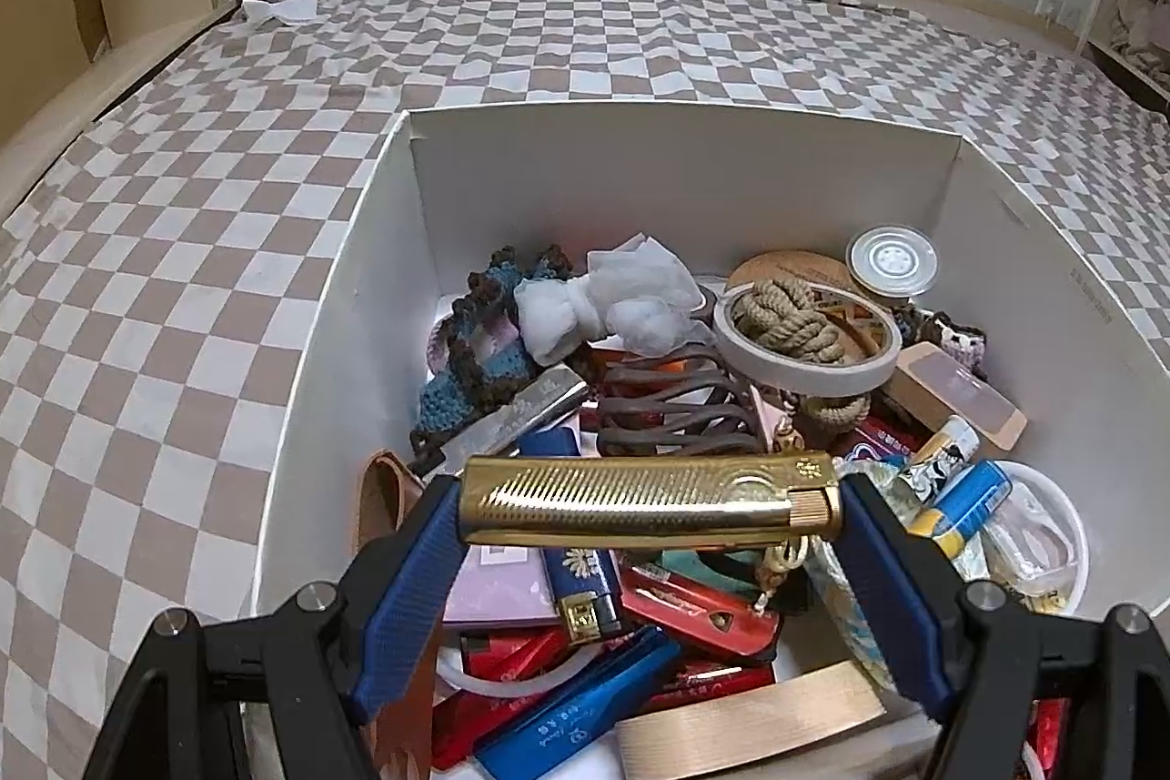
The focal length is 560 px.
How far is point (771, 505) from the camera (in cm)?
10.5
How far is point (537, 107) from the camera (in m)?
0.234
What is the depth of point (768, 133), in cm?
26.1
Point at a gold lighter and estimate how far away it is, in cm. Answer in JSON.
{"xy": [713, 501], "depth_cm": 10.5}
